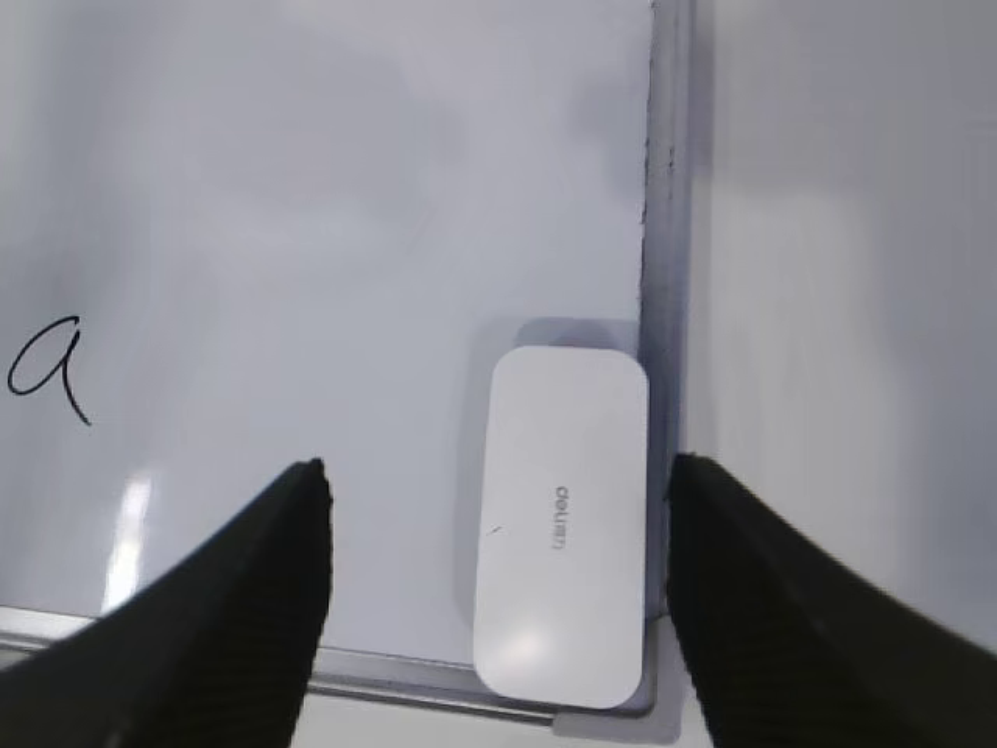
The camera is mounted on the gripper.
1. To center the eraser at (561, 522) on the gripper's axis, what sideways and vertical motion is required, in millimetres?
Go 27 millimetres to the right and 103 millimetres down.
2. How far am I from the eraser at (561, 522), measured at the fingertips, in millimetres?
Looks like 167 millimetres.
